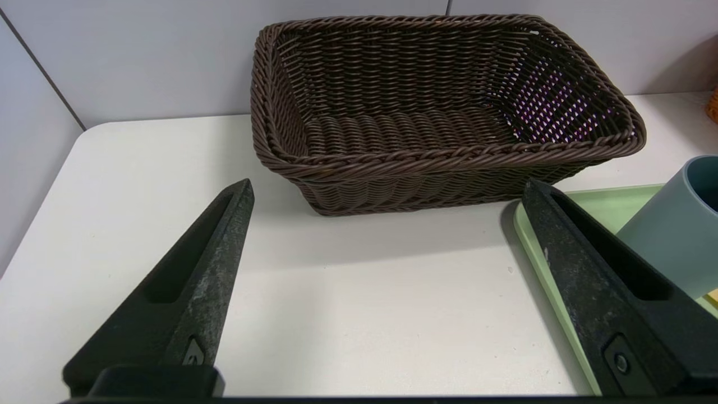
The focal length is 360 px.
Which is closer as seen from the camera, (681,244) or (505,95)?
(681,244)

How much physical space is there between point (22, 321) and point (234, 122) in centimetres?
25.1

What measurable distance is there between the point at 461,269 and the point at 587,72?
0.666 ft

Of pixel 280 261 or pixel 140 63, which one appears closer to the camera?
pixel 280 261

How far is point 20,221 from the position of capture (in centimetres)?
31.0

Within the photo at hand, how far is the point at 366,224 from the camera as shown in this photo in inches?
12.80

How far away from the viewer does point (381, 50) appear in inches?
14.21

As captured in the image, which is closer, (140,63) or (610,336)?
(610,336)

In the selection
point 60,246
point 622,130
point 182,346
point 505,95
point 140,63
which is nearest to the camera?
point 182,346

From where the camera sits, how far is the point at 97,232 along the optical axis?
0.311 m

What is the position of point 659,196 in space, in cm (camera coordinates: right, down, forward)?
(21.0, -0.2, 24.7)

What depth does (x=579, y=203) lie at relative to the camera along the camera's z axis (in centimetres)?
34.2

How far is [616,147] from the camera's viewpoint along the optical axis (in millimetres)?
256

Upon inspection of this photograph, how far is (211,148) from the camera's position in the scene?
0.379 m

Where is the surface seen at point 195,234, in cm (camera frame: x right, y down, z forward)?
(-4.0, 0.9, 9.0)

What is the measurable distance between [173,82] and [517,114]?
37.0 cm

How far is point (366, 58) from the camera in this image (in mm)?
363

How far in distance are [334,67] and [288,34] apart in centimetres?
5.5

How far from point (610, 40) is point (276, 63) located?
0.374 meters

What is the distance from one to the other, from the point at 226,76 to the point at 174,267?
1.138ft

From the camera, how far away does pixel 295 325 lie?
26.7cm

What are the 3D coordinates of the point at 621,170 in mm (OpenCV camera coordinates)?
(280, -30, 376)

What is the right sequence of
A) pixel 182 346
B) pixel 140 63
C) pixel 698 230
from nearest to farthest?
pixel 182 346
pixel 698 230
pixel 140 63
